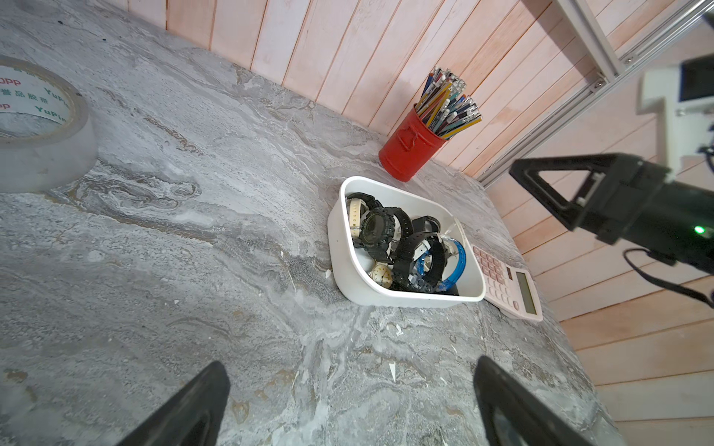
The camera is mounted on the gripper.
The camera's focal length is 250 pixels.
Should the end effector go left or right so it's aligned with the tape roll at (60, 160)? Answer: Left
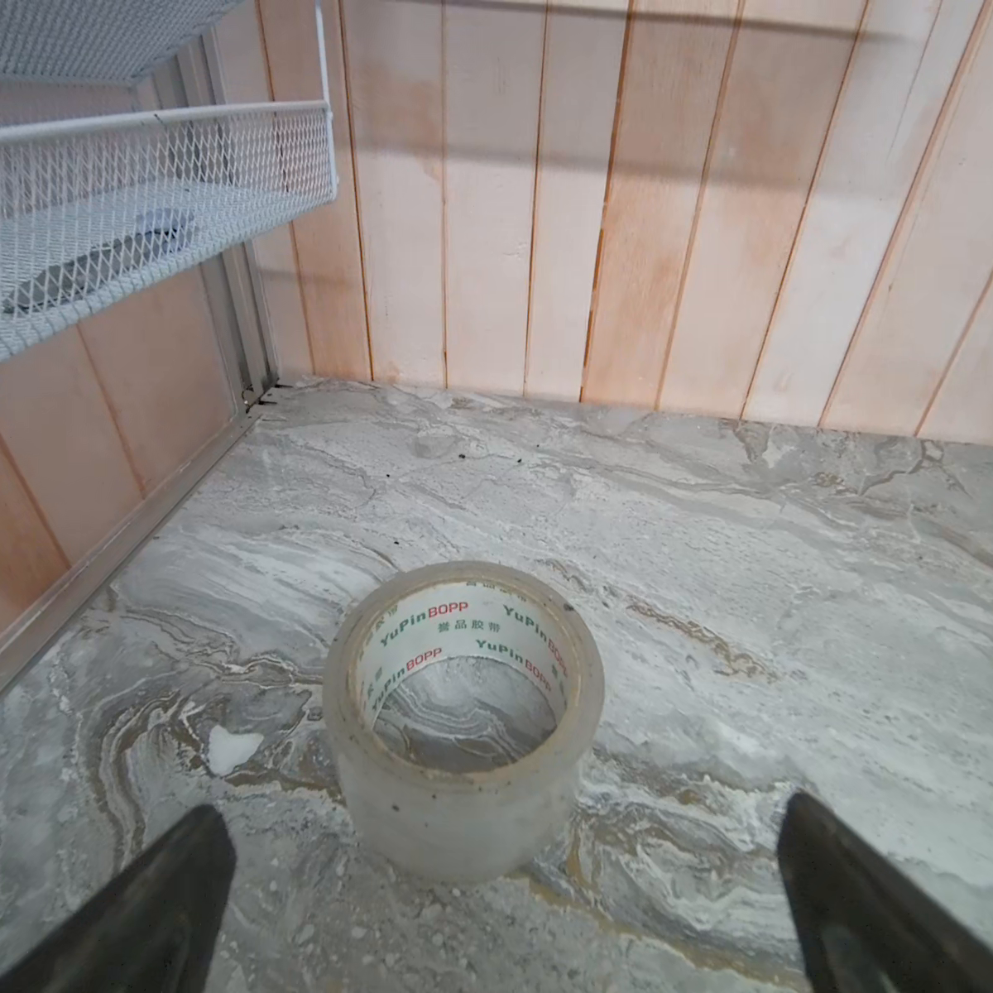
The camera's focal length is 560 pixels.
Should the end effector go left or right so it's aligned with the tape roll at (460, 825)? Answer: Left
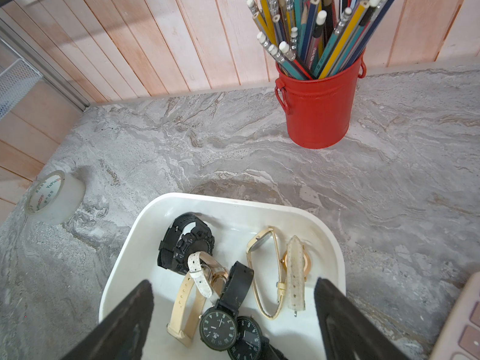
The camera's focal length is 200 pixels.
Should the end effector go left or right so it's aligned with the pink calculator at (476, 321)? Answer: Right
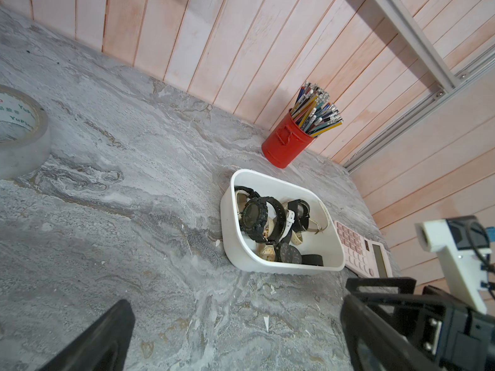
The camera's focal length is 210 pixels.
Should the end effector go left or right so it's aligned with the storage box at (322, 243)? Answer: Right
